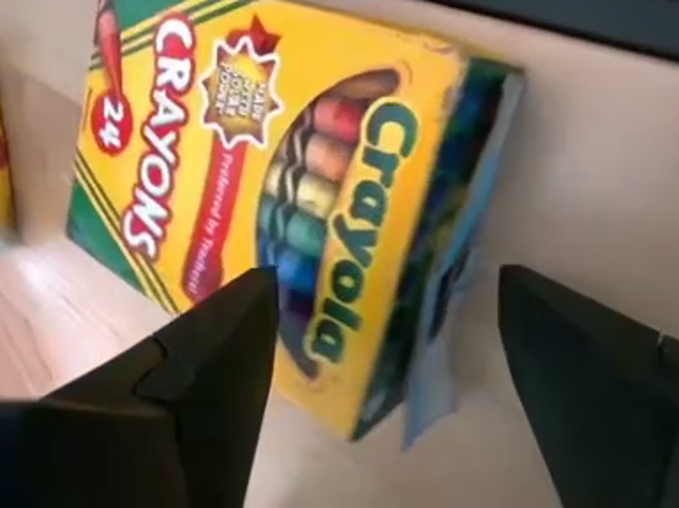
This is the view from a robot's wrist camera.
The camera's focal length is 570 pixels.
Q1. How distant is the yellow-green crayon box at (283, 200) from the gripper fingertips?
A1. 2.8 centimetres

